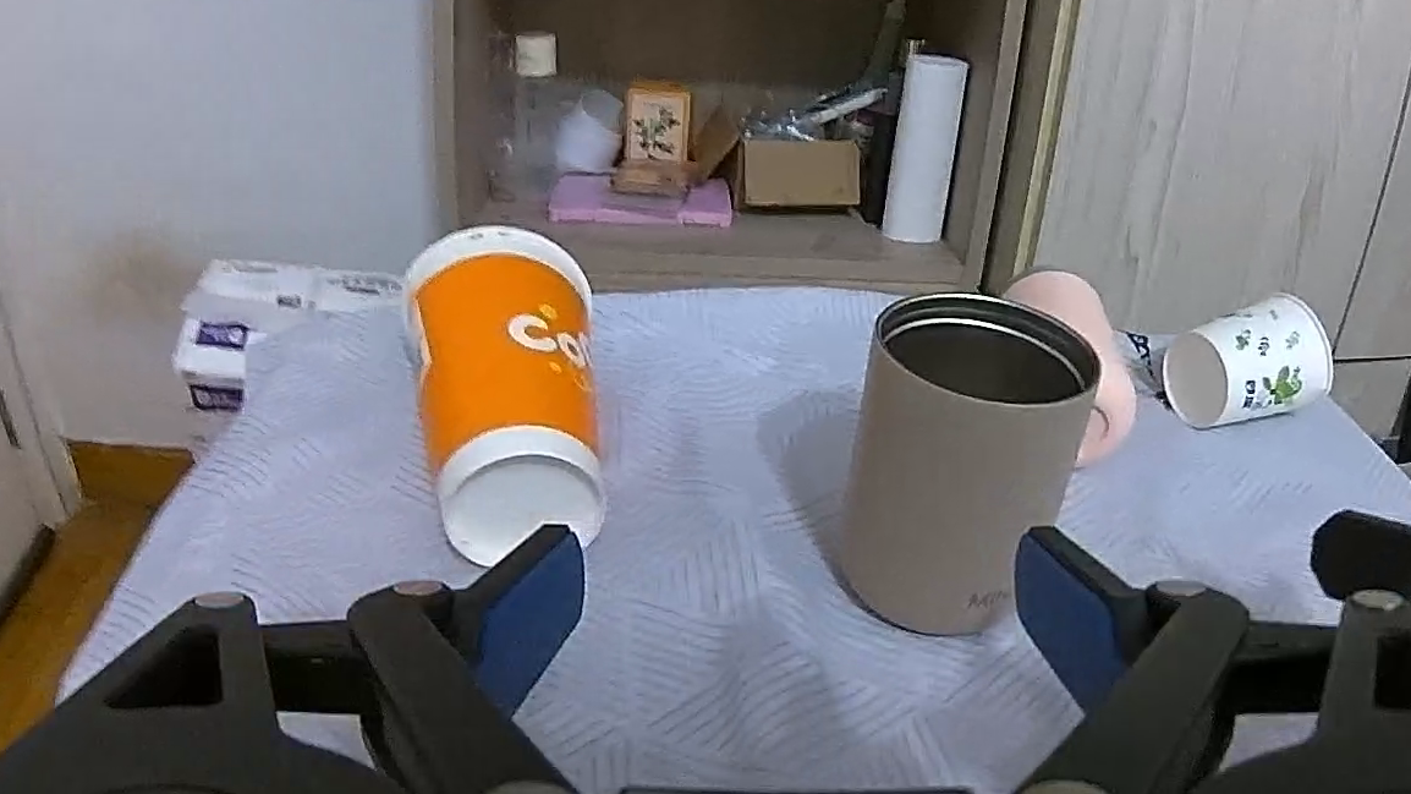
Drawing a vertical line through the orange paper cup at column 497, row 305, how many of the small white paper cup at column 1264, row 360 and the orange paper cup at column 497, row 305 lie strictly to its right in the picture: one or none?

One.

To crop away whatever lies beyond the taupe cup at column 1006, row 376, on the side opposite the small white paper cup at column 1264, row 360, which edge of the image would you trim, left or right?

Left.

Were this image turned on its side clockwise, would the orange paper cup at column 497, row 305 be shown above or below the taupe cup at column 1006, row 376?

Above.

